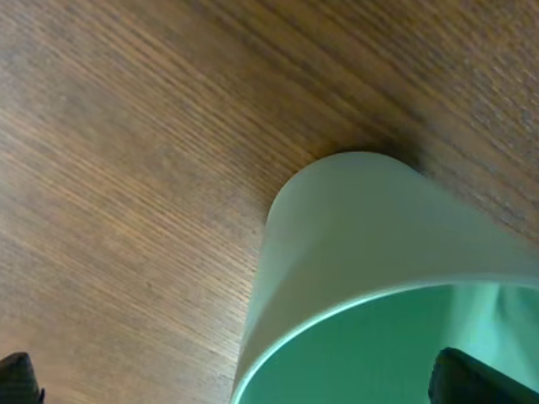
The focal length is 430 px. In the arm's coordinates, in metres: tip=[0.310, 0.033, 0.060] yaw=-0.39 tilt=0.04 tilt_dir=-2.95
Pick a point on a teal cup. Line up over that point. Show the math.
Teal cup: pixel (394, 279)
Spot straight below the gripper: (235, 374)
Error right in the picture ≈ 0.025 m
Error up in the picture ≈ 0.035 m
Picture right, in the arm's axes = (cos(yaw), sin(yaw)) = (cos(-0.39), sin(-0.39)) = (0.925, -0.380)
Picture up, in the arm's axes = (-sin(yaw), cos(yaw)) = (0.380, 0.925)
Move = error right · picture right + error up · picture up = 0.025 · (0.925, -0.380) + 0.035 · (0.380, 0.925) = (0.036, 0.023) m
Goal = tip + move = (0.310, 0.033) + (0.036, 0.023) = (0.346, 0.056) m
Distance to move = √(0.036² + 0.023²) = 0.043 m
Already lined up (within 0.02 m)? 0.043 ≥ 0.02, so no
